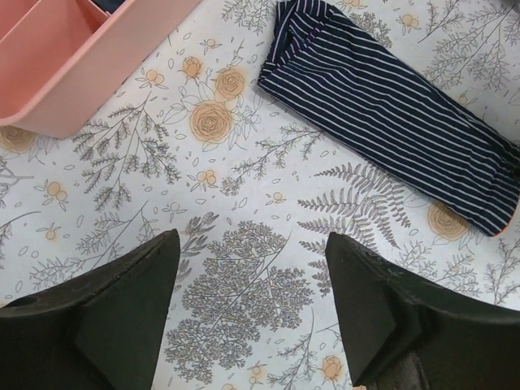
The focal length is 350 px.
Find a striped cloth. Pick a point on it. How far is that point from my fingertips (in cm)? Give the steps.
Where the fingertips would meet: pixel (251, 242), depth ~ 14.9 cm
Striped cloth: pixel (332, 75), depth ~ 32.0 cm
Ahead = object depth - fingertip depth = 32.0 - 14.9 = 17.1 cm
Right of the fingertips ~ 7.2 cm
Down from the fingertips ~ -13.2 cm
Total distance = sqrt(ahead**2 + right**2 + down**2) = sqrt(17.1**2 + 7.2**2 + (-13.2)**2) = 22.8 cm
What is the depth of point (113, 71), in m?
0.295
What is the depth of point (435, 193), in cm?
31.4
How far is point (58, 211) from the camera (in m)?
0.319
